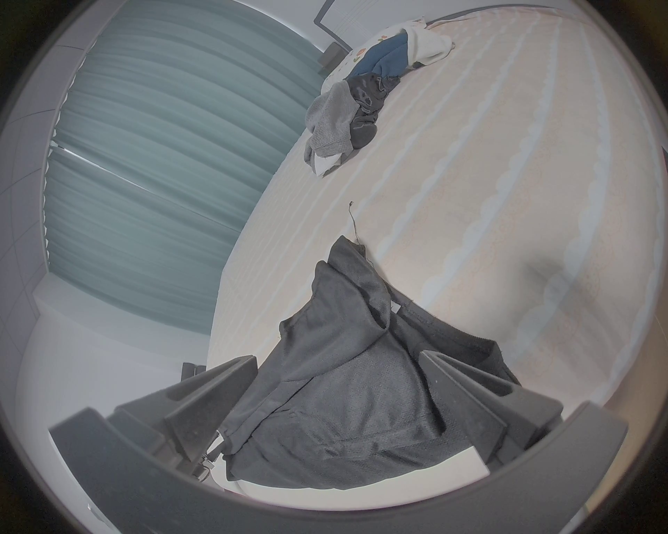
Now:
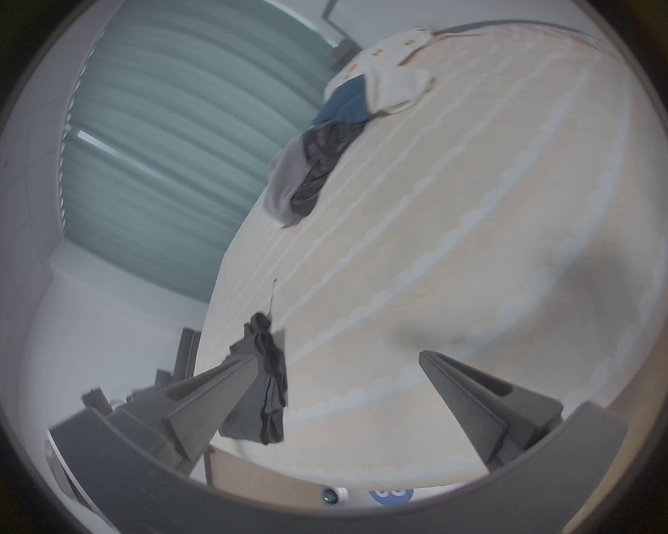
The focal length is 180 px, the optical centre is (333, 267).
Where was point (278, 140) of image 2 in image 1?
[274, 143]
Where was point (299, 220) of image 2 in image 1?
[356, 152]
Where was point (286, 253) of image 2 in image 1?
[355, 177]
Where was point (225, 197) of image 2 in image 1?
[220, 209]
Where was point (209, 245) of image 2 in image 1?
[205, 265]
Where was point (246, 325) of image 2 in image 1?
[321, 265]
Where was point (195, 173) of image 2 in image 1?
[187, 185]
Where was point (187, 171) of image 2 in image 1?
[178, 183]
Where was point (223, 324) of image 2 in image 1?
[243, 325]
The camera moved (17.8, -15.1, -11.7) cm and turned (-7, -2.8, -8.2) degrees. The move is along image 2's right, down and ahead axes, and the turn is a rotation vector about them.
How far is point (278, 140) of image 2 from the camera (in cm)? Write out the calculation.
Match in image 1: (274, 143)
Lens distortion: too large to triangulate
Depth ≈ 122.7 cm
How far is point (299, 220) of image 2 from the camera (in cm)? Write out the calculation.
Match in image 1: (356, 152)
Lens distortion: too large to triangulate
Depth ≈ 40.7 cm
